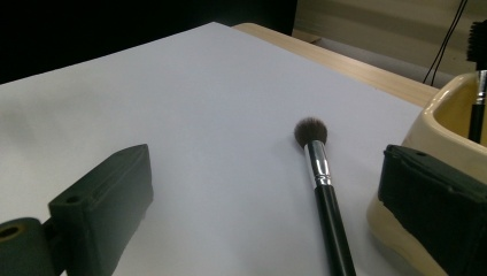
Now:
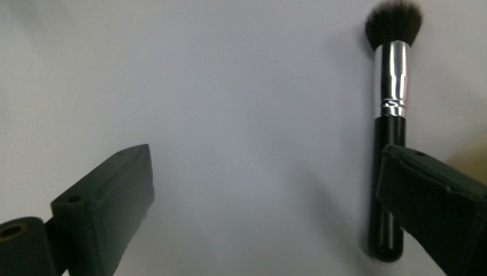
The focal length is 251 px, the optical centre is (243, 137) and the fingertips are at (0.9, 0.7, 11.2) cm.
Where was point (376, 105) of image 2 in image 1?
[312, 180]
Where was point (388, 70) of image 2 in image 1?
[315, 158]
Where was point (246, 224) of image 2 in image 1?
out of view
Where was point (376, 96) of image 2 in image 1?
[310, 174]
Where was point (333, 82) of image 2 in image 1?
[280, 170]
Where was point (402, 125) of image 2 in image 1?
[332, 191]
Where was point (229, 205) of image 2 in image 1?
out of view
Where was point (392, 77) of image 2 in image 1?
[318, 161]
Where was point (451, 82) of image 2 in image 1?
[356, 164]
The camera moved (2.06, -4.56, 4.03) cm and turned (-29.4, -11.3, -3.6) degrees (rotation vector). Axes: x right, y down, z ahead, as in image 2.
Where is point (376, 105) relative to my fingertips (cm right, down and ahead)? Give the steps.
In image 1: (312, 180)
Lens distortion: small
Without the rotation = (312, 180) rotated by (29.4, 11.3, 3.6) degrees = (376, 52)
Shift in y = 52 − 105 = -53 px
Pixels from centre = 52 − 137 = -85 px
Depth = (focal length × move down − pixels from centre × move ahead) / shift = (251 × (-4.56) − (-85) × 4.03) / (-53) = (-1144.56 − (-342.55)) / (-53) = -802.01 / (-53) = 15.1 cm
Right of the camera = (x − centre x) × depth / focal length = (376 − 243) × 15.1 / 251 = 8.0 cm
Down from the camera = (y − centre y) × depth / focal length = (105 − 137) × 15.1 / 251 = -1.9 cm
From the fingertips = (right, down, depth) − fingertips = (8.0, -1.9, 15.1) − (0.9, 0.7, 11.2) = (7.1, -2.6, 3.9) cm
Would closing now pinch that exact spot? no
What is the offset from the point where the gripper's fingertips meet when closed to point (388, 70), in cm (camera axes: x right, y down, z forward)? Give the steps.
In image 1: (315, 158)
Lens distortion: small
Without the rotation = (315, 158) rotated by (29.4, 11.3, 3.6) degrees = (387, 25)
Shift in y = 25 − 70 = -45 px
Pixels from centre = 25 − 137 = -112 px
Depth = (focal length × move down − pixels from centre × move ahead) / shift = (251 × (-4.56) − (-112) × 4.03) / (-45) = (-1144.56 − (-451.36)) / (-45) = -693.2 / (-45) = 15.4 cm
Right of the camera ≈ 9.1 cm
Down from the camera ≈ -4.1 cm
From the fingertips = (right, down, depth) − fingertips = (9.1, -4.1, 15.4) − (0.9, 0.7, 11.2) = (8.2, -4.8, 4.2) cm
Would closing now pinch that exact spot? no
